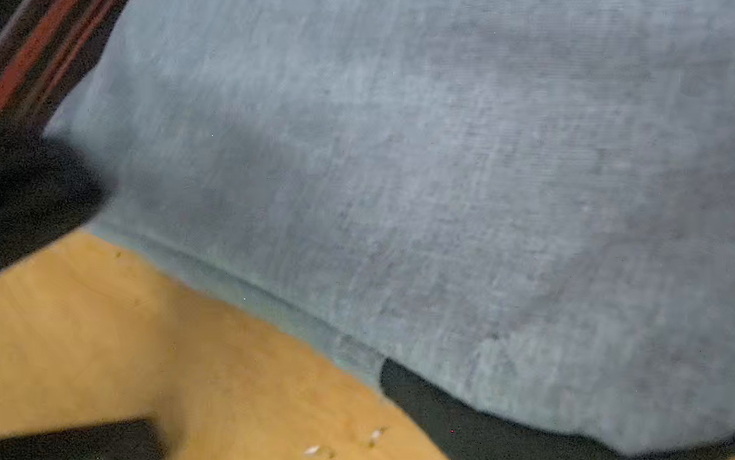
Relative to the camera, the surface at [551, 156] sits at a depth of 8.9cm.
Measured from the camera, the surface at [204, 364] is 16.5cm away.
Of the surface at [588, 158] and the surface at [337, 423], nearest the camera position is the surface at [588, 158].
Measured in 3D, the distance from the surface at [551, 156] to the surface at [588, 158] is 0.7cm.
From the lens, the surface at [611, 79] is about 8.6cm away.
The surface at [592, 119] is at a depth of 8.6cm.
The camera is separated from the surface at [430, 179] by 10.5cm.
